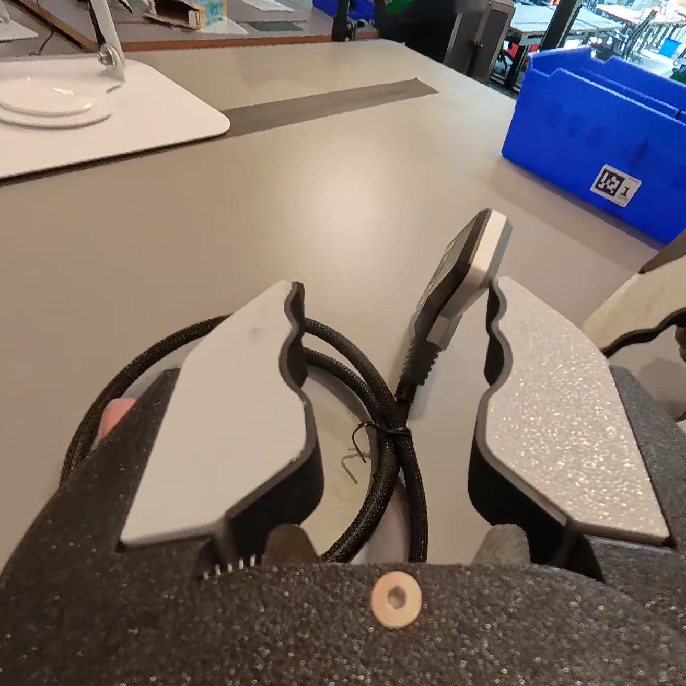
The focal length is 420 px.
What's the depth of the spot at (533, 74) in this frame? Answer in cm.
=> 37.8 centimetres
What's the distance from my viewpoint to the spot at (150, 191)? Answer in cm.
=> 30.6 centimetres
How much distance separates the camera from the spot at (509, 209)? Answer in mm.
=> 377 millimetres
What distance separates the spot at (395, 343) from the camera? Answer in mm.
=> 249 millimetres
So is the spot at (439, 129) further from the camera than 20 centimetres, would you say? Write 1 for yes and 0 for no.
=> 1
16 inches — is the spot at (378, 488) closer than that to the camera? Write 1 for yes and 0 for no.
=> 1
